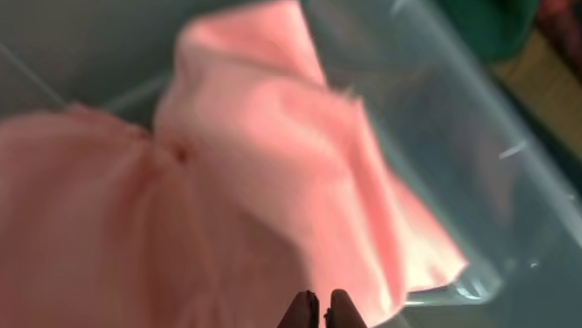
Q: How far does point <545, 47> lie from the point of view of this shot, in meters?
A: 0.301 meters
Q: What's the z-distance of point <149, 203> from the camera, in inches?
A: 5.9 inches
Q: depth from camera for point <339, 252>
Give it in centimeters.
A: 10.0 centimeters
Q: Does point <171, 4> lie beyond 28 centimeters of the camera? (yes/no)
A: no
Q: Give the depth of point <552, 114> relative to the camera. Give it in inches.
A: 11.2 inches
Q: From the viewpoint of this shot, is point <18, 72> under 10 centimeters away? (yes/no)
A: no
